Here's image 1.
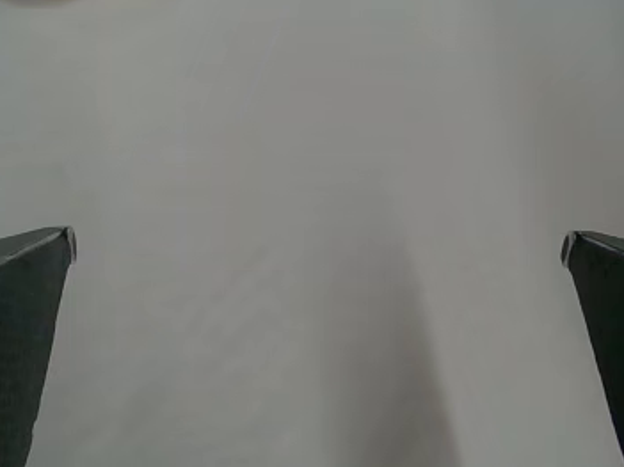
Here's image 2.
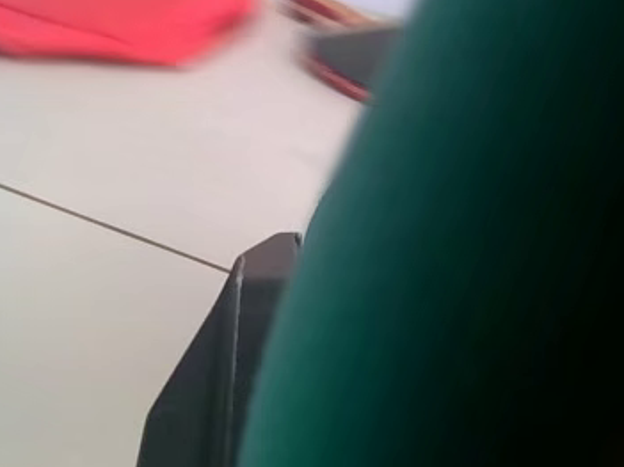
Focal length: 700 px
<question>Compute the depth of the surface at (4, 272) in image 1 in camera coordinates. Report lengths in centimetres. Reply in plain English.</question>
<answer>Close to 7.7 cm.</answer>
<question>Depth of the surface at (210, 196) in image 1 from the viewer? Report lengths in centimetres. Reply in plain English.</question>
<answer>Around 15.1 cm.</answer>
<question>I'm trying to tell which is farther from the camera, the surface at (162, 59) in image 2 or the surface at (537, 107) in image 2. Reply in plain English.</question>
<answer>The surface at (162, 59) in image 2, it's more distant.</answer>
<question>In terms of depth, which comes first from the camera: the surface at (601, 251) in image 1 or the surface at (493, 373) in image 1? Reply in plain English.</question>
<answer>The surface at (601, 251) in image 1 is the nearer one.</answer>
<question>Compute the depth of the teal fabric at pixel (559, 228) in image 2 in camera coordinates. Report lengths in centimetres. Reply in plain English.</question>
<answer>I'd estimate 5.7 cm.</answer>
